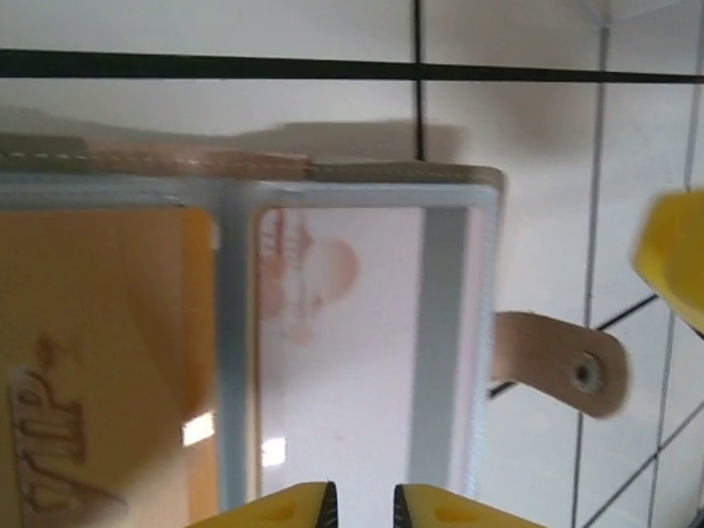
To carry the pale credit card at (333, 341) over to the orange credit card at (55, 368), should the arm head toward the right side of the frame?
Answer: No.
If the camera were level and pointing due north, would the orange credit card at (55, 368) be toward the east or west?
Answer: West.
